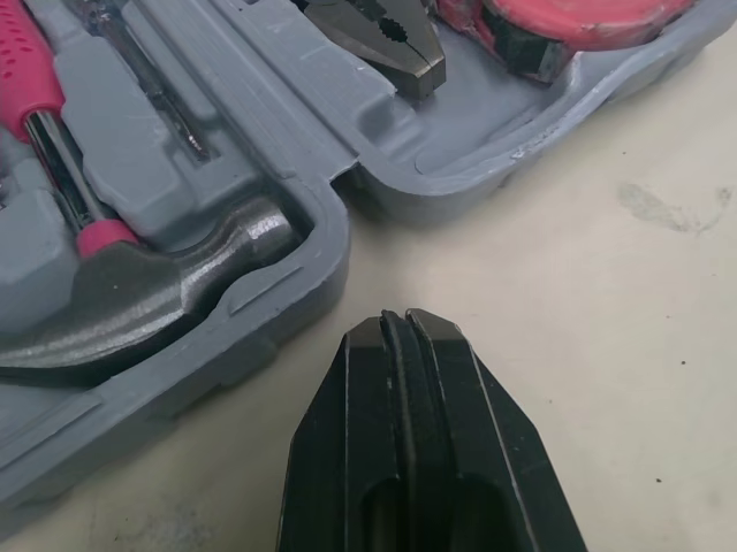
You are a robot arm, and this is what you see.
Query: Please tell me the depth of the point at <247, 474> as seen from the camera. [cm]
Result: 9.6 cm.
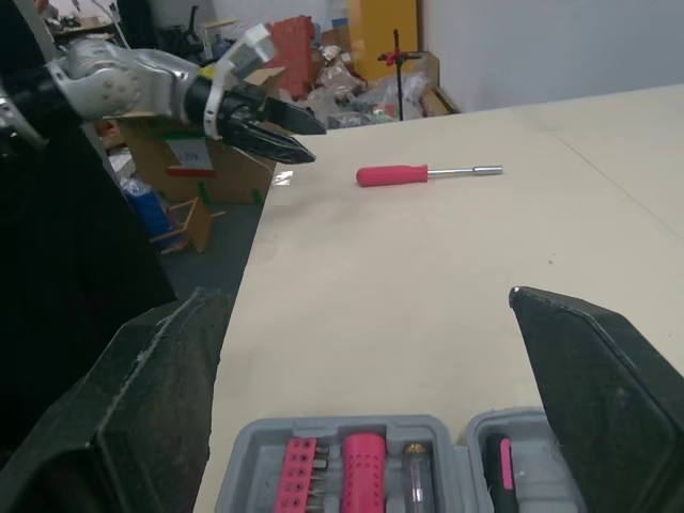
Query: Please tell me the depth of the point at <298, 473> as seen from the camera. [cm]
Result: 22.2 cm.
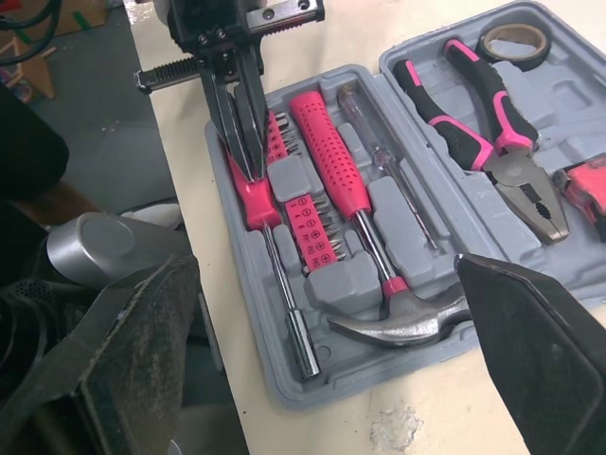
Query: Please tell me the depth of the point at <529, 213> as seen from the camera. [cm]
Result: 20.0 cm.
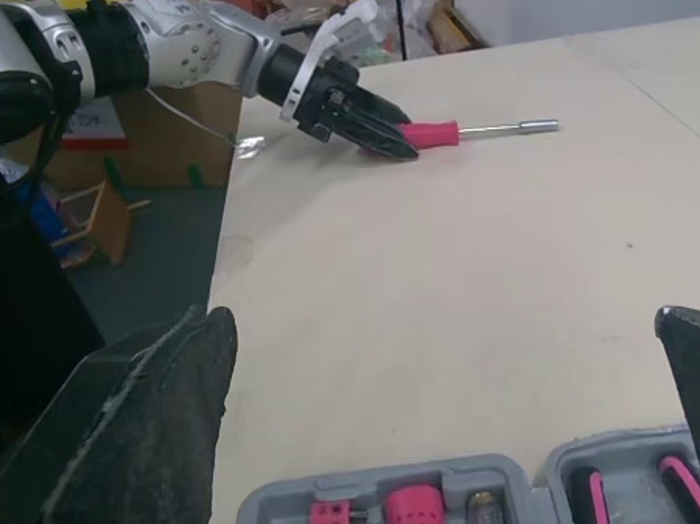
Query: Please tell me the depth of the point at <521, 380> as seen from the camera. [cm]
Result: 30.9 cm.
